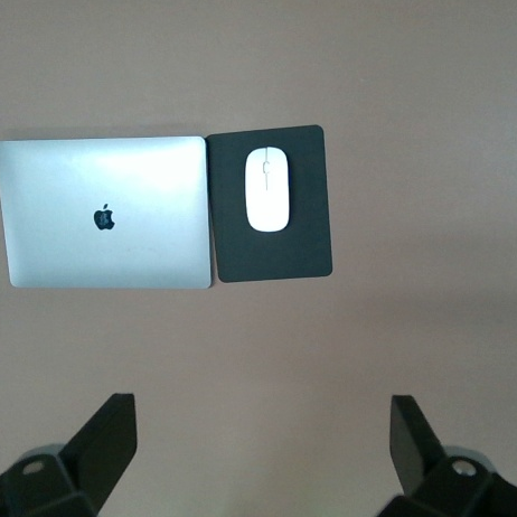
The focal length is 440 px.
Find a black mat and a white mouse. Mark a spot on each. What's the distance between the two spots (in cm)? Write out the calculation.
Black mat: at (302, 254), depth ~ 61.2 cm
White mouse: at (268, 188), depth ~ 58.3 cm
Offset in the image plane ~ 10.1 cm
Depth offset = 61.2 - 58.3 = 2.9 cm
Straight-line distance = sqrt(offset in the image plane**2 + depth offset**2) = sqrt(10.1**2 + 2.9**2) = 10.5 cm
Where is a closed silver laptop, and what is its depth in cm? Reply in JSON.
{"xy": [102, 215], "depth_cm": 61.0}
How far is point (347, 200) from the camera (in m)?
0.598
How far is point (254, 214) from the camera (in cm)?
59.1
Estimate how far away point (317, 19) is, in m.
0.564
